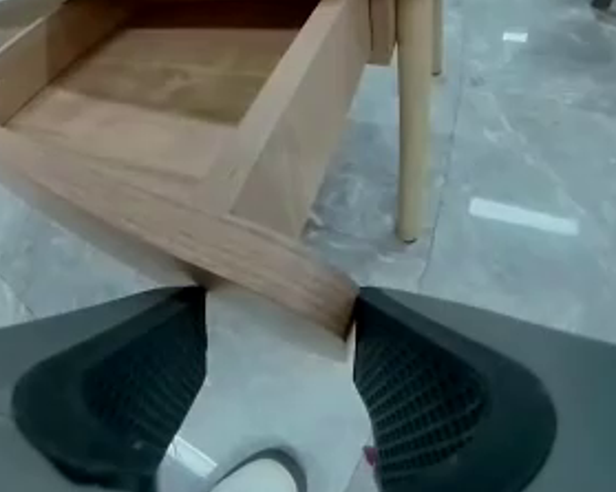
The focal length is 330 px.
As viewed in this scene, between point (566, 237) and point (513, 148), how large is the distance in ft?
0.609

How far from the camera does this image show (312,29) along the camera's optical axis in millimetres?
126

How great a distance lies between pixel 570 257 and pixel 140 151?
0.597 metres

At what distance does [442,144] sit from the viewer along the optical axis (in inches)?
23.03

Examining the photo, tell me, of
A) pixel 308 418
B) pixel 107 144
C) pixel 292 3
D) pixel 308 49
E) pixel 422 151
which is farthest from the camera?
pixel 308 418

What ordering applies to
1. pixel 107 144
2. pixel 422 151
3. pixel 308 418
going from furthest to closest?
pixel 308 418 → pixel 422 151 → pixel 107 144

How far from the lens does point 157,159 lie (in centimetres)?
17.4

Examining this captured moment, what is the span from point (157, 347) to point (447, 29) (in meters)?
0.939

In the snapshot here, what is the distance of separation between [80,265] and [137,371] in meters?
0.664

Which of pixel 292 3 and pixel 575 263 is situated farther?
pixel 575 263

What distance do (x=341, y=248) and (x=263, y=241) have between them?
461 millimetres

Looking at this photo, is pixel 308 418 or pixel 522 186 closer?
pixel 308 418

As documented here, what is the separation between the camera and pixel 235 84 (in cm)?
19.4

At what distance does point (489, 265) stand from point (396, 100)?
376 millimetres

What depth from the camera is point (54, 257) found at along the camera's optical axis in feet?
2.014

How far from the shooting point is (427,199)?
21.71 inches

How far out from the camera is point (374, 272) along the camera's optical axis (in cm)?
52.4

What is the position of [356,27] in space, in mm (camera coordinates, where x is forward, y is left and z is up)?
(160, -31, 121)

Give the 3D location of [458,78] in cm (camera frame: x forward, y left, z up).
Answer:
(64.0, -34.5, 34.8)

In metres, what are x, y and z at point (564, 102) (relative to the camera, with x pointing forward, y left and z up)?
(0.571, -0.554, 0.256)

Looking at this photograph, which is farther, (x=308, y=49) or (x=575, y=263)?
(x=575, y=263)

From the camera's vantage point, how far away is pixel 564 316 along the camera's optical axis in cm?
44.9

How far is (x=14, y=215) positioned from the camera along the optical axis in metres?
0.676
